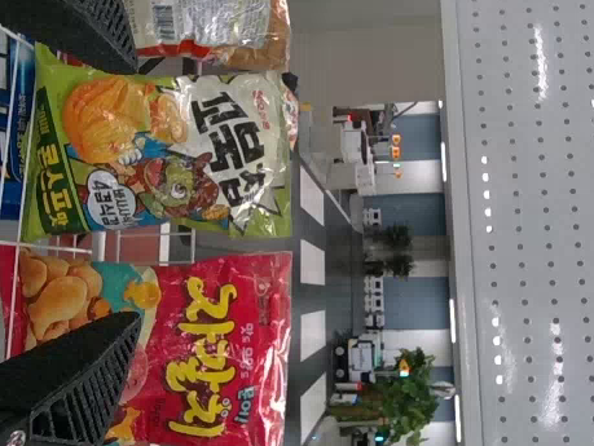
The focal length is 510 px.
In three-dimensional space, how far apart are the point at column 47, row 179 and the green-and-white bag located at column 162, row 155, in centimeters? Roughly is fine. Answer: 9 centimeters
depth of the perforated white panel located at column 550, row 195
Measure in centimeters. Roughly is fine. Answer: 44 centimeters
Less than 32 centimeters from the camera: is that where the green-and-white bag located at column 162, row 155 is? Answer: no
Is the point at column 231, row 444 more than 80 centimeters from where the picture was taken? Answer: no
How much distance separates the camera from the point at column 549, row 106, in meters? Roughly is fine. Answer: 0.44 meters
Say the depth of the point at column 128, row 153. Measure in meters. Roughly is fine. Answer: 0.43 meters
